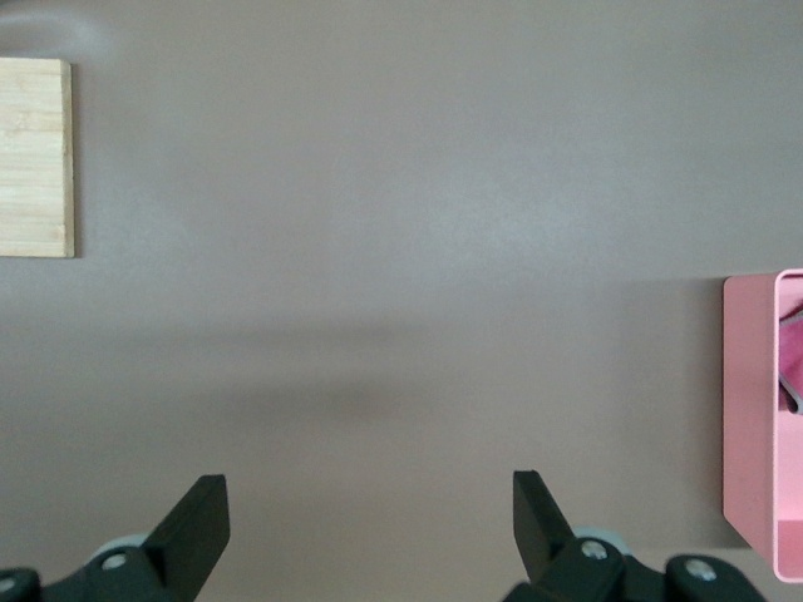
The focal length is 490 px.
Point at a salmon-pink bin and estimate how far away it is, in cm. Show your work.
Position in the image: (762, 433)
Edges: (762, 275), (762, 554)
Size in pixels = 554 − 275 = 279 px
Actual size ≈ 29.9 cm
Depth = focal length × actual size / size in pixels = 490 × 29.9 / 279 = 52.5 cm
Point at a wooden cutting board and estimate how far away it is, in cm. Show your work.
Position in the image: (34, 84)
Edges: (37, 59), (37, 256)
Size in pixels = 256 − 59 = 197 px
Actual size ≈ 23.9 cm
Depth = focal length × actual size / size in pixels = 490 × 23.9 / 197 = 59.4 cm
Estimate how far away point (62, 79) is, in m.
0.59
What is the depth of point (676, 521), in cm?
59.7
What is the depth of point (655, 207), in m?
0.57
